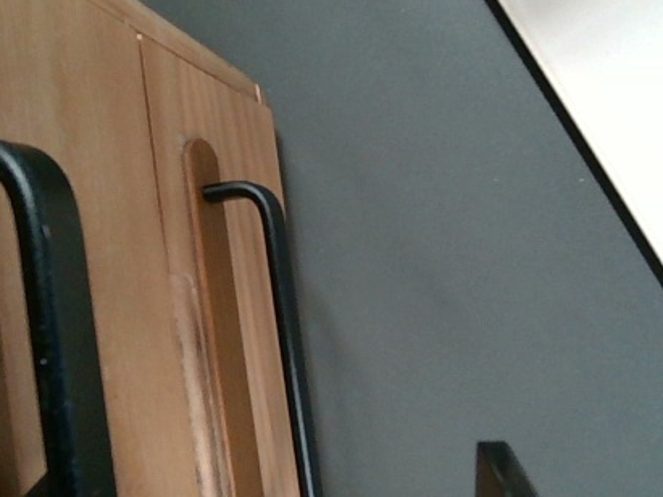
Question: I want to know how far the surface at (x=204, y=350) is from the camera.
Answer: 25.5 cm

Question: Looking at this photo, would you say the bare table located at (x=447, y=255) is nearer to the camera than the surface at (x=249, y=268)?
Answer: No

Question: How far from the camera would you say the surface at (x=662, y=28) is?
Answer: 33.7 cm

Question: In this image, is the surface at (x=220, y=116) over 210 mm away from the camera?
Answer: Yes

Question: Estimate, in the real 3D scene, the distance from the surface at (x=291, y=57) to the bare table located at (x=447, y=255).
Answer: 15.9 cm

